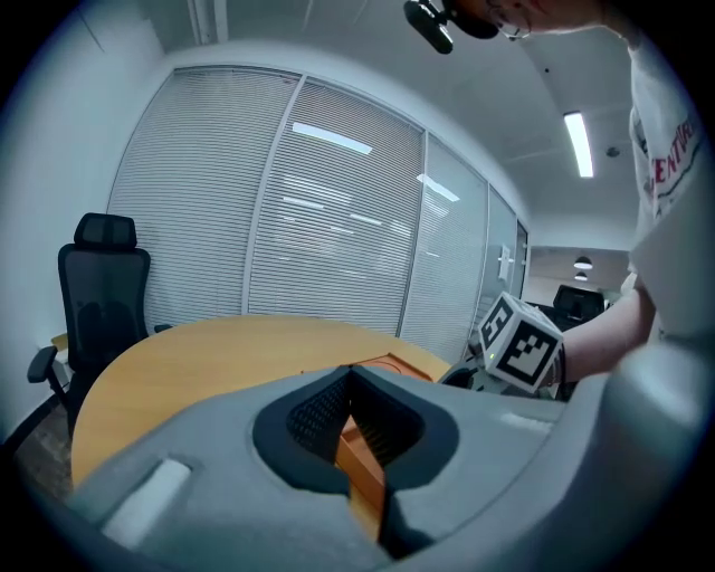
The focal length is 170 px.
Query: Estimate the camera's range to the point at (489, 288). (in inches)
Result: roughly 71.0 inches
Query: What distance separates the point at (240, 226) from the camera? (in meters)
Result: roughly 0.790 meters
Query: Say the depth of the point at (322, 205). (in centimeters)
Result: roughly 94.7 centimeters
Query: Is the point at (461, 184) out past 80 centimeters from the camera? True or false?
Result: true
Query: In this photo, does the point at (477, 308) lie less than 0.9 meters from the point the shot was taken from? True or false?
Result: false
